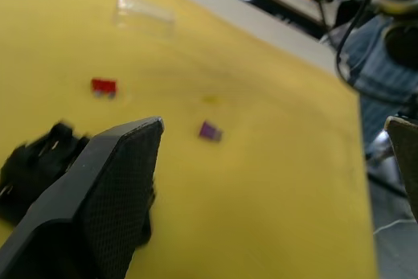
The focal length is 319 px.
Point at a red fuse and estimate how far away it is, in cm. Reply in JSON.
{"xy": [103, 85], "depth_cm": 24.7}
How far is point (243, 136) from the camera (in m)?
0.28
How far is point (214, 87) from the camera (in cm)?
33.0
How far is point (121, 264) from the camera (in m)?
0.07
